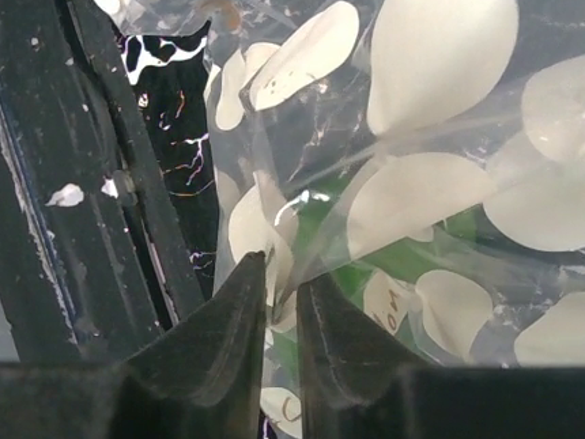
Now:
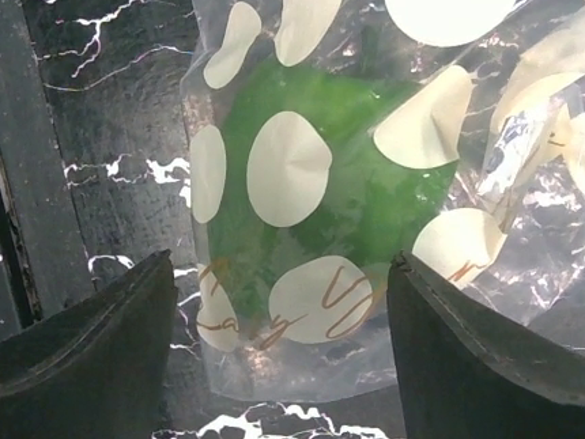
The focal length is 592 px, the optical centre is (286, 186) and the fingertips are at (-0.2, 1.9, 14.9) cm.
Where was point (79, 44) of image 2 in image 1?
[188, 159]
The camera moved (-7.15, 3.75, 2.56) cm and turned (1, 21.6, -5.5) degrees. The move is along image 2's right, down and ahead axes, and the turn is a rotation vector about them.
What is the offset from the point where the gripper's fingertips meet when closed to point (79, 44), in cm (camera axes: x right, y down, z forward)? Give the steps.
In image 1: (188, 159)
Lens distortion: small
Without the rotation = (188, 159) rotated by (-1, -21.6, 5.5) degrees = (-66, 144)
Disparity in x = -66 − 79 = -145 px
Pixels from centre = -66 − 286 = -352 px
Depth = (focal length × move right − pixels from centre × move ahead) ÷ disparity = (592 × (-7.15) − (-352) × 2.56) ÷ (-145) = (-4232.8 − (-901.12)) ÷ (-145) = -3331.68 ÷ (-145) = 23.0 cm
Right of the camera = (x − centre x) × depth ÷ focal length = (79 − 286) × 23.0 ÷ 592 = -8.0 cm
Down from the camera = (y − centre y) × depth ÷ focal length = (44 − 186) × 23.0 ÷ 592 = -5.5 cm
Offset = (right, down, depth) − fingertips = (-8.0, -5.5, 23.0) − (-0.2, 1.9, 14.9) = (-7.8, -7.4, 8.1) cm
Between the fingers? no
